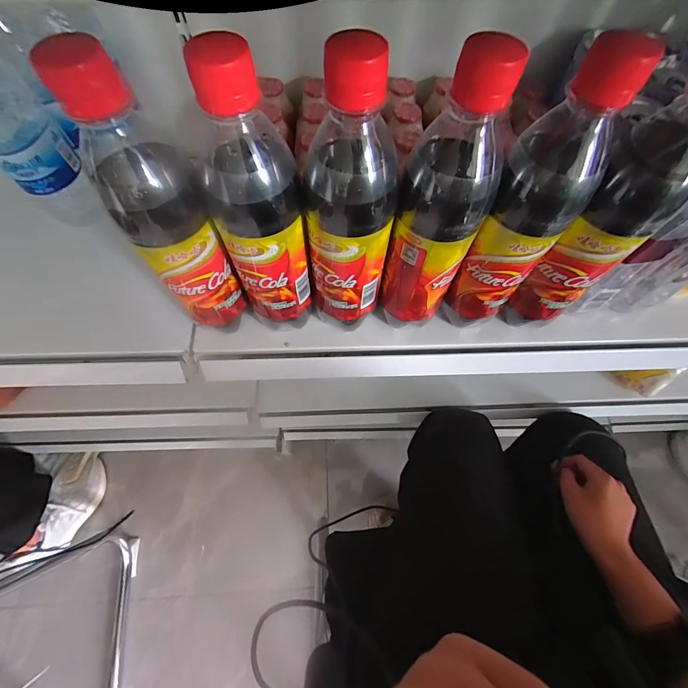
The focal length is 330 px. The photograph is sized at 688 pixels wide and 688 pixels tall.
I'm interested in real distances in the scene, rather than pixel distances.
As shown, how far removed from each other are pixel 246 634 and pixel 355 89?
1.12 m

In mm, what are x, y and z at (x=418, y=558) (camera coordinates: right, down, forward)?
(109, 315, 489)

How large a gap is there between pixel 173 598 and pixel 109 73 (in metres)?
1.12

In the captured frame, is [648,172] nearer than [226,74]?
No

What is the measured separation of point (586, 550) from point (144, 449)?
3.369 ft

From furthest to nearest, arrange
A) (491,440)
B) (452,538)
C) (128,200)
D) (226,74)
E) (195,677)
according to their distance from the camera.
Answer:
(195,677) → (491,440) → (452,538) → (128,200) → (226,74)

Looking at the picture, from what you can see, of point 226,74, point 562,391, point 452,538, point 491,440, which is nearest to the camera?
point 226,74

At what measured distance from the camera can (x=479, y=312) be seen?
1.019ft

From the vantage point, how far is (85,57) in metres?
0.14

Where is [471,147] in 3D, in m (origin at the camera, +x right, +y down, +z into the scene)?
(0.071, -0.110, 0.186)

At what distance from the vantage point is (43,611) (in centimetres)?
85.8

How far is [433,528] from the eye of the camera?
0.49 meters

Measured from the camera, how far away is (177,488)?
0.95 meters

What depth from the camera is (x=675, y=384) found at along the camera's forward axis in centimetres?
71.3

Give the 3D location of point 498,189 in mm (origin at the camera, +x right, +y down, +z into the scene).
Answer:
(100, -100, 215)

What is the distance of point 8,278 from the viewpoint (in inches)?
20.21

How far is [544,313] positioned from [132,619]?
1.14 m

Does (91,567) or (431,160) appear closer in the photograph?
(431,160)

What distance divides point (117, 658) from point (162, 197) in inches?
44.06

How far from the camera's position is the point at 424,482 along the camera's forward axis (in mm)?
513

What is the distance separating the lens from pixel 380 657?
0.45m

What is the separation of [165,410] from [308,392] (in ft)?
1.15

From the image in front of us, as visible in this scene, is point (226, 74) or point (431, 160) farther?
point (431, 160)
